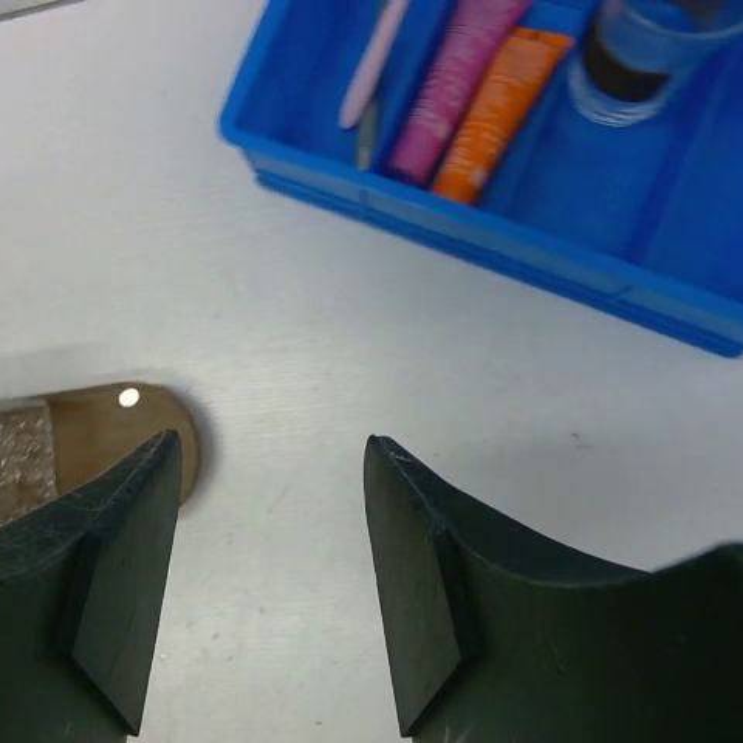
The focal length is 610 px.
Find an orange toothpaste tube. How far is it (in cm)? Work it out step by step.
Position in the image: (520, 70)
Endpoints: (475, 97), (520, 125)
Apparent size = sqrt((520 - 475)^2 + (125 - 97)^2) = 53 px
Actual size ≈ 3.4 cm
Distance = focal length * actual size / apparent size = 610 * 3.4 / 53 = 39.1 cm
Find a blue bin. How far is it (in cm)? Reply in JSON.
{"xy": [647, 220], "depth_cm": 38.3}
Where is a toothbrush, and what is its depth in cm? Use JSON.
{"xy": [380, 47], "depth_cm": 39.0}
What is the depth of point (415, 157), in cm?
38.9
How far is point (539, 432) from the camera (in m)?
0.393
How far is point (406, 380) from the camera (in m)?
0.411
